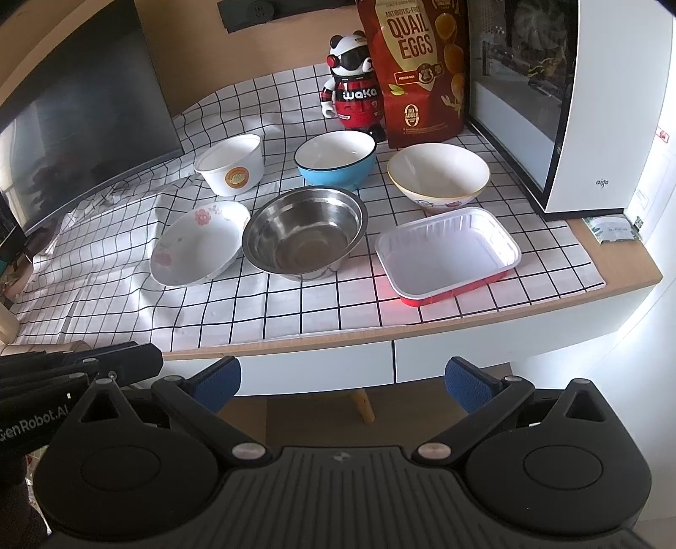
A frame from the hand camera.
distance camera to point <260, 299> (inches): 16.3
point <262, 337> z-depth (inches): 14.8
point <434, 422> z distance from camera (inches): 40.4
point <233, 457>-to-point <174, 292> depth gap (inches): 15.8
